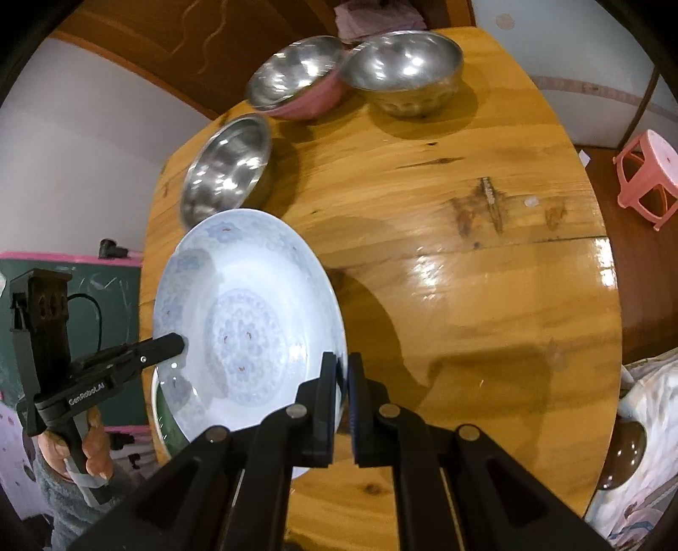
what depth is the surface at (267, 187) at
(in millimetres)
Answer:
235 mm
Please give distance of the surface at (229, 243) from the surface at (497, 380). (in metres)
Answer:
0.210 m
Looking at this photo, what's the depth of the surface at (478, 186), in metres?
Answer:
0.172 m
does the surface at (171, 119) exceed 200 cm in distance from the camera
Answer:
no
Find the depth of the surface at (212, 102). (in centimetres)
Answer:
105.1 cm
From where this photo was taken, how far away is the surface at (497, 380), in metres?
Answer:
0.152 m
